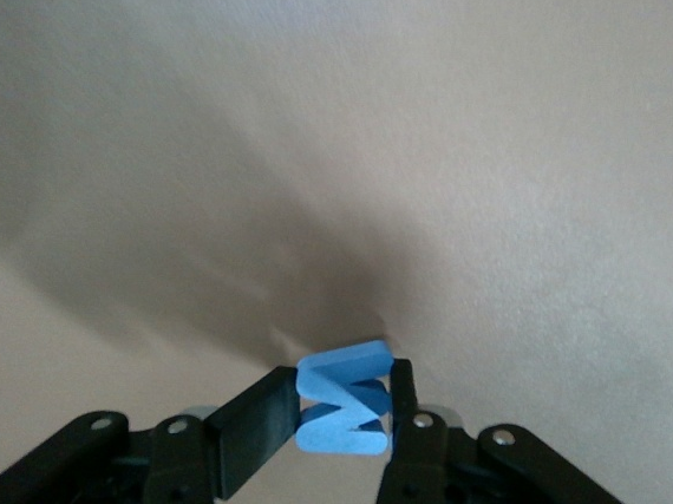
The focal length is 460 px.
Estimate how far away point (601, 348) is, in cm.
16.5
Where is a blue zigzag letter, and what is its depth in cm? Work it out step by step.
Pixel: (337, 379)
Edges: (344, 348), (344, 452)
Span in pixels = 452 - 348 = 104 px
Real span ≈ 3.4 cm
Distance from the camera = focal length * real span / span in pixels = 460 * 3.4 / 104 = 15.0 cm
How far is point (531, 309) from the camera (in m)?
0.162
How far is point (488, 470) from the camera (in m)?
0.105
